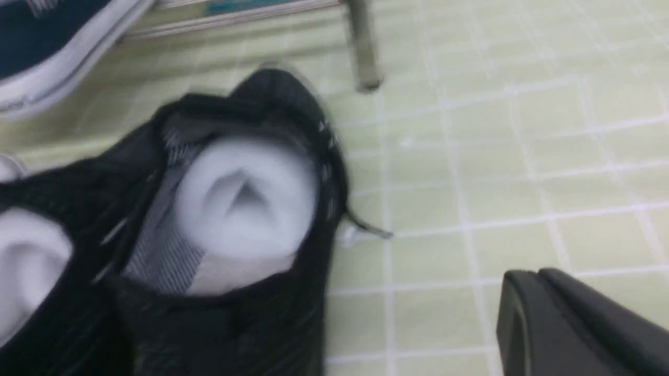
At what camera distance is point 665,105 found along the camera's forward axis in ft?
1.001

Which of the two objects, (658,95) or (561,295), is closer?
(561,295)

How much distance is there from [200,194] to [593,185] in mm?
216

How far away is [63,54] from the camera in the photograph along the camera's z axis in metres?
0.326

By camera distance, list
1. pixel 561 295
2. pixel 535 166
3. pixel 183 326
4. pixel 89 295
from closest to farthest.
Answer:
pixel 561 295 < pixel 183 326 < pixel 89 295 < pixel 535 166

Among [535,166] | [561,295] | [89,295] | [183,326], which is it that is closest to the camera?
[561,295]

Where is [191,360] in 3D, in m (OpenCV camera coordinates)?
(-0.050, 0.058, 0.165)

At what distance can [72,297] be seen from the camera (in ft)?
0.649

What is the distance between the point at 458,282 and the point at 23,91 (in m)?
0.299

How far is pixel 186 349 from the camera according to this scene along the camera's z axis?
163 mm

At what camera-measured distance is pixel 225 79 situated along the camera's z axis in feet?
1.461

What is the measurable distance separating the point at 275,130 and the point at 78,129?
11.40 inches

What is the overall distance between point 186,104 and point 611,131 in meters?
0.256

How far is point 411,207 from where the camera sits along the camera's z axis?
0.933 ft

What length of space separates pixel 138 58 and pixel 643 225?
19.14 inches

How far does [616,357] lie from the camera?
0.241ft

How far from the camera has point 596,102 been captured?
31.9 cm

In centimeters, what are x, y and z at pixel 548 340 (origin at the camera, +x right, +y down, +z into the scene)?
(3.5, 2.5, 7.8)

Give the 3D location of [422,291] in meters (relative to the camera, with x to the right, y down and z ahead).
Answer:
(0.044, 0.051, 0.241)

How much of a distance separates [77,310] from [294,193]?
0.350 ft

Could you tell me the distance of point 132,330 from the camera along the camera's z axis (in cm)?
16.7

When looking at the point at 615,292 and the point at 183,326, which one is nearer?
the point at 183,326

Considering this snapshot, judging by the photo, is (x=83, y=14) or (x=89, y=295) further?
(x=83, y=14)
